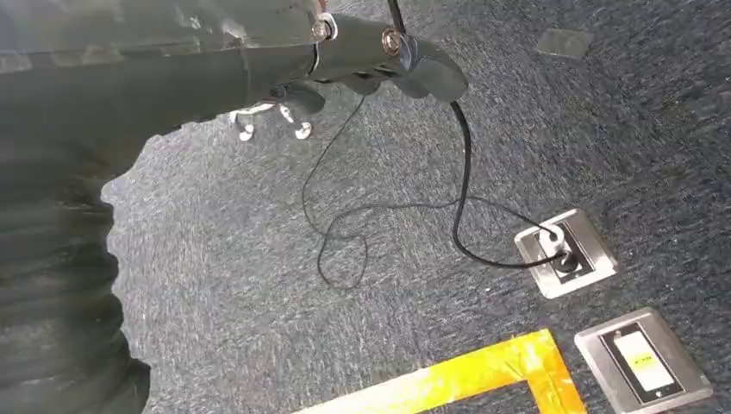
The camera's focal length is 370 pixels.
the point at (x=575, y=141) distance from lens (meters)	0.62
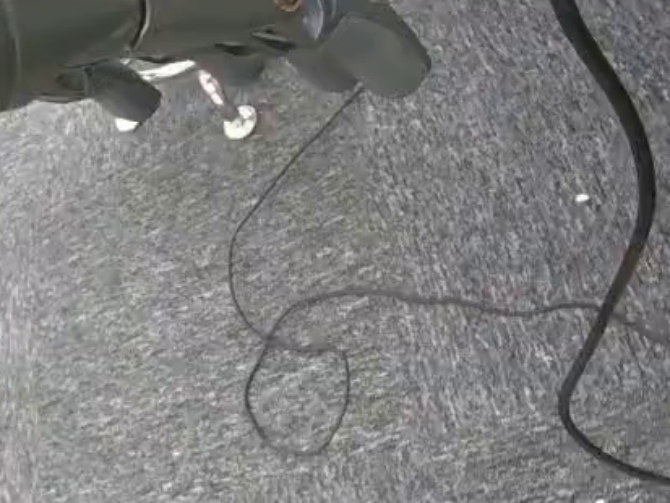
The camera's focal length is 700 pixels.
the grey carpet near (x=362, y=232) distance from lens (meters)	0.75
